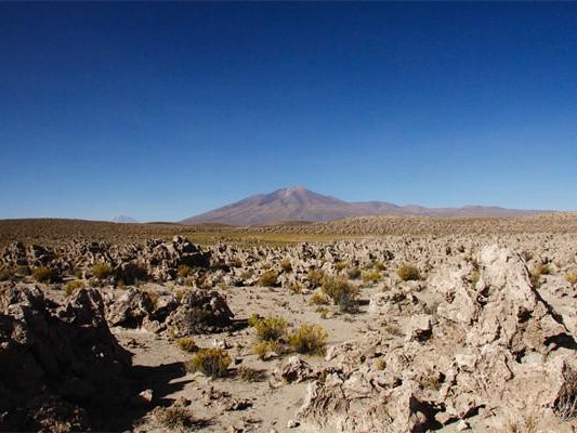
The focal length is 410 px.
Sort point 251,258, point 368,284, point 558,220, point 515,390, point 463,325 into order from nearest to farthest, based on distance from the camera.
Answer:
point 515,390 < point 463,325 < point 368,284 < point 251,258 < point 558,220

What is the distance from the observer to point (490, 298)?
7.15m

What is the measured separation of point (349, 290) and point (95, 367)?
9984 mm

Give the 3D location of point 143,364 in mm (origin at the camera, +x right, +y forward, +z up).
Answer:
(-3353, 9503, -3423)

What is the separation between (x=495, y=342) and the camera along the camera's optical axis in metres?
6.47

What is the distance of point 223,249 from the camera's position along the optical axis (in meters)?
32.4

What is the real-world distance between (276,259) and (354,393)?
20.3 meters

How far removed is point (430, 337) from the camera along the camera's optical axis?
8215 mm

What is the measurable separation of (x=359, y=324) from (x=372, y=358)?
4400mm

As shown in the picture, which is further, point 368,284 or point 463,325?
point 368,284

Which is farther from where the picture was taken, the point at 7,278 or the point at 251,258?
the point at 251,258

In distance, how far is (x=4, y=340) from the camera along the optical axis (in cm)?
647

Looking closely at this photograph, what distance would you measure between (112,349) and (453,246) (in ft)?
93.2

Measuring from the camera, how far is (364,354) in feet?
28.5

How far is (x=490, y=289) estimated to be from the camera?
23.8ft

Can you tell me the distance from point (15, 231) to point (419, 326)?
79204 millimetres

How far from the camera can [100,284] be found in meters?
19.1

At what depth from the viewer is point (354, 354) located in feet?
28.8

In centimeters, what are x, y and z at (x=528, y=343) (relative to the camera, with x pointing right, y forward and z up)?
(391, 658, -207)

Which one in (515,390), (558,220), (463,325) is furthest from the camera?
(558,220)

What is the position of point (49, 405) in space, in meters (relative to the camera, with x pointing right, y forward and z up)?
(-3.49, 6.02, -2.76)

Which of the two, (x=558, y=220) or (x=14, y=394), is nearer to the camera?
(x=14, y=394)

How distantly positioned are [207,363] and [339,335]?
4497 mm
